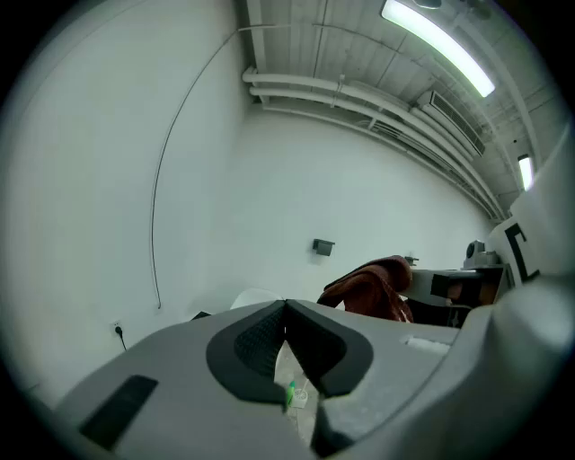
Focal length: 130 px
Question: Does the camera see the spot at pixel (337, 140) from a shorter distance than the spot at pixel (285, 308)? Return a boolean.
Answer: False

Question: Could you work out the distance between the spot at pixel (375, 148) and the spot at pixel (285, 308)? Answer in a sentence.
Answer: The straight-line distance between the spot at pixel (375, 148) and the spot at pixel (285, 308) is 196 cm.

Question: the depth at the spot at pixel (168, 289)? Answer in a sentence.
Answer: The depth at the spot at pixel (168, 289) is 75 cm.

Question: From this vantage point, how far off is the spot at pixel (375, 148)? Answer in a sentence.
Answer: Along the camera's viewing axis, the spot at pixel (375, 148) is 133 cm out.

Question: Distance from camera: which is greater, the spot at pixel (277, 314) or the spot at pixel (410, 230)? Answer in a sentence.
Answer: Comparing the spot at pixel (277, 314) with the spot at pixel (410, 230), the object at greater depth is the spot at pixel (410, 230).

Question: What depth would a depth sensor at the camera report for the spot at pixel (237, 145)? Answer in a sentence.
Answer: The distance from the camera to the spot at pixel (237, 145) comes out to 130 cm.

